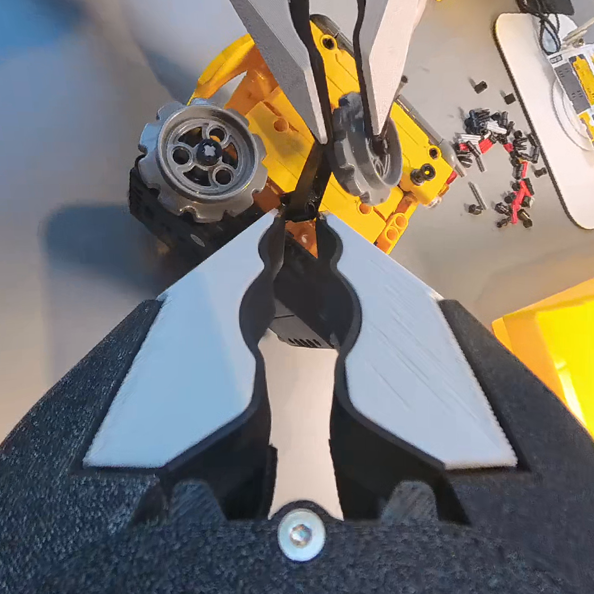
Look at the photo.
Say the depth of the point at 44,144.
20.2 cm
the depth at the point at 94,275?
20.5 cm
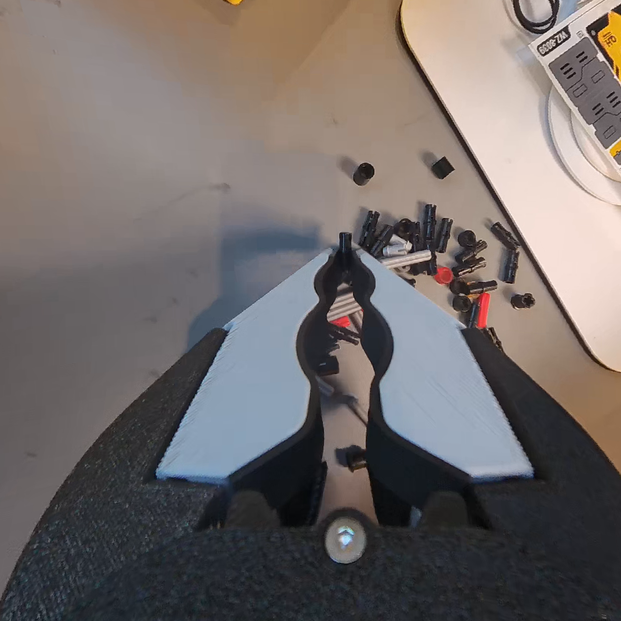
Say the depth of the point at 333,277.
12.3 cm
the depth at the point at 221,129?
15.9 cm
